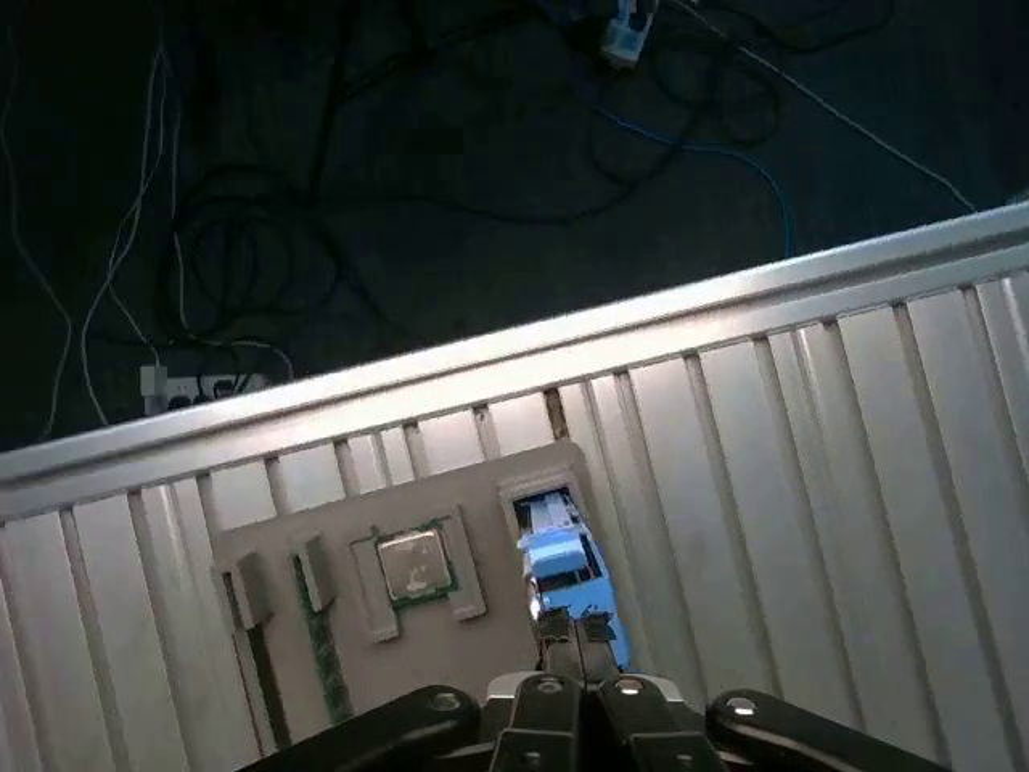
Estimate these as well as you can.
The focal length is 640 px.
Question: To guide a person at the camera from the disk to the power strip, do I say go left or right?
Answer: Left.

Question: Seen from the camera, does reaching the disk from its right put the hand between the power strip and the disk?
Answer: No.

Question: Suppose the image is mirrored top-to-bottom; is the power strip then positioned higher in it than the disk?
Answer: No.

